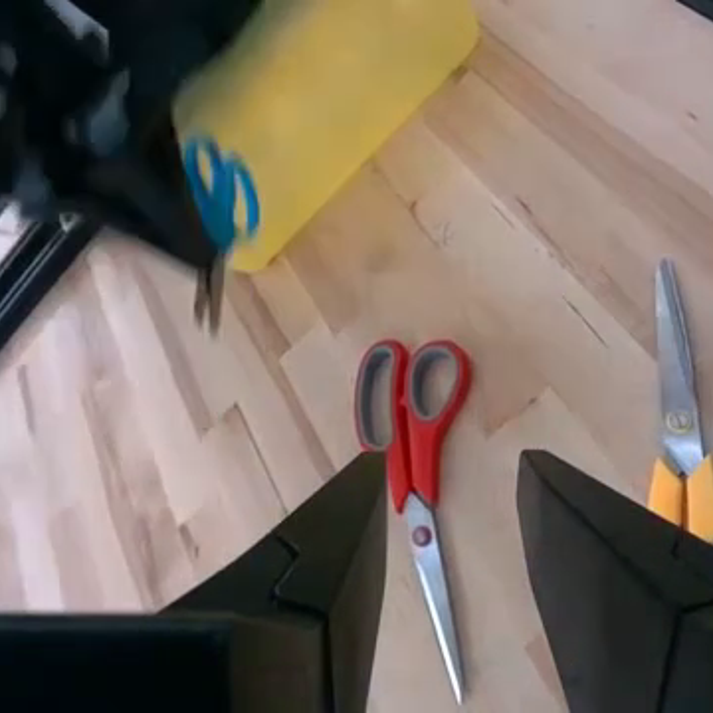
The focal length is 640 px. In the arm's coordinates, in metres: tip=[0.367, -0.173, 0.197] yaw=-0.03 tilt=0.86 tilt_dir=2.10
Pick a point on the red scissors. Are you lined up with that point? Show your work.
Red scissors: at (407, 432)
Going straight down, the gripper lands at: (677, 546)
Offset right in the image: about -0.133 m
Offset up in the image: about 0.067 m
Image right, in the arm's axes = (cos(yaw), sin(yaw)) = (cos(-0.03), sin(-0.03)) = (1.000, -0.030)
Image up, in the arm's axes = (-sin(yaw), cos(yaw)) = (0.030, 1.000)
Move = offset right * image right + offset up * image up = -0.133 * (1.000, -0.030) + 0.067 * (0.030, 1.000) = (-0.131, 0.071) m
Target = tip + move = (0.367, -0.173) + (-0.131, 0.071) = (0.236, -0.102) m
Distance to move = sqrt((-0.131)^2 + 0.071^2) = 0.149 m
Lined up (within 0.02 m)? 0.149 >= 0.02, so no
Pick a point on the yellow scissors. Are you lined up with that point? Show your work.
Yellow scissors: at (684, 498)
Going straight down, the gripper lands at: (677, 546)
Offset right in the image: about 0.006 m
Offset up in the image: about 0.019 m
Image right, in the arm's axes = (cos(yaw), sin(yaw)) = (cos(-0.03), sin(-0.03)) = (1.000, -0.030)
Image up, in the arm's axes = (-sin(yaw), cos(yaw)) = (0.030, 1.000)
Move = offset right * image right + offset up * image up = 0.006 * (1.000, -0.030) + 0.019 * (0.030, 1.000) = (0.007, 0.019) m
Target = tip + move = (0.367, -0.173) + (0.007, 0.019) = (0.374, -0.154) m
Distance to move = sqrt(0.007^2 + 0.019^2) = 0.02025 m
Lined up (within 0.02 m)? 0.02025 >= 0.02, so no
